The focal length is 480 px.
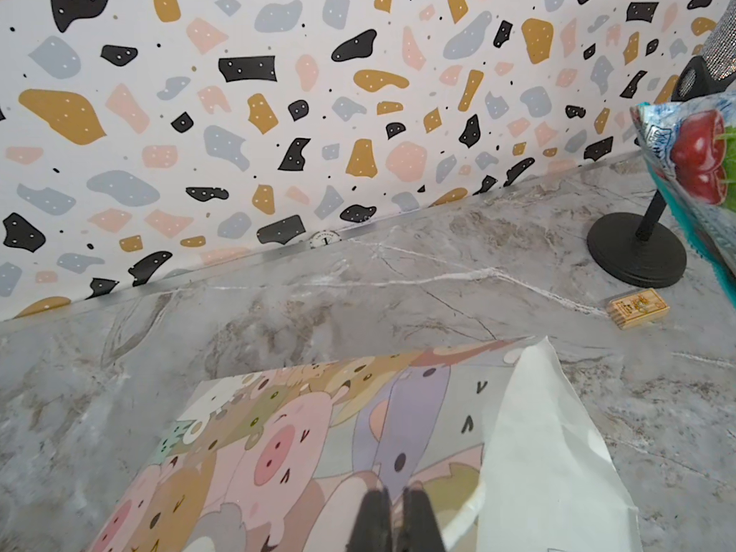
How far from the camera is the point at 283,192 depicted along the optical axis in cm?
56.5

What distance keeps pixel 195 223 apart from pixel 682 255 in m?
0.571

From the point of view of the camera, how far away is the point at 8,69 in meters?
0.392

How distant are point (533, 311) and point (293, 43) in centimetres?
35.7

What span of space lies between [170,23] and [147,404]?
1.020ft

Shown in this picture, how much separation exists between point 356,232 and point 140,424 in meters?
0.308

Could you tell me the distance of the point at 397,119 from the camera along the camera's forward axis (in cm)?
55.7

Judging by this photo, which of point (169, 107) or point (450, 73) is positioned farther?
point (450, 73)

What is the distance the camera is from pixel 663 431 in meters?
0.426

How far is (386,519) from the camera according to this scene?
0.088m

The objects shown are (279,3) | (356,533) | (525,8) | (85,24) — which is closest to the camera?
(356,533)

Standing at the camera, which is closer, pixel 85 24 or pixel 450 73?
pixel 85 24

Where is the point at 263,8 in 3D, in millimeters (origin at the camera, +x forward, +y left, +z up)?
(429, 93, 225)

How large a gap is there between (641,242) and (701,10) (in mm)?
335

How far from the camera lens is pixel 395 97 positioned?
0.537 meters

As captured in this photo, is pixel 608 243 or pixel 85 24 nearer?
pixel 85 24

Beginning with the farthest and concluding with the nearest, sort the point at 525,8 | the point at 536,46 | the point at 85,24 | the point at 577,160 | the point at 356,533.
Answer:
1. the point at 577,160
2. the point at 536,46
3. the point at 525,8
4. the point at 85,24
5. the point at 356,533

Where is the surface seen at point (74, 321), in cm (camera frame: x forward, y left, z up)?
(51.6, 29.6, -4.1)

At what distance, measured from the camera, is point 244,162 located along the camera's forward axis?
0.523m

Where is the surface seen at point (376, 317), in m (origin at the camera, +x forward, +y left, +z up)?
(0.514, -0.011, -0.041)

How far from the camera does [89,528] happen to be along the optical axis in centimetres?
38.9

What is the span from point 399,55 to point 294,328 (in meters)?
0.292

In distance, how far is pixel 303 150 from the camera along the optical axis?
0.540 m
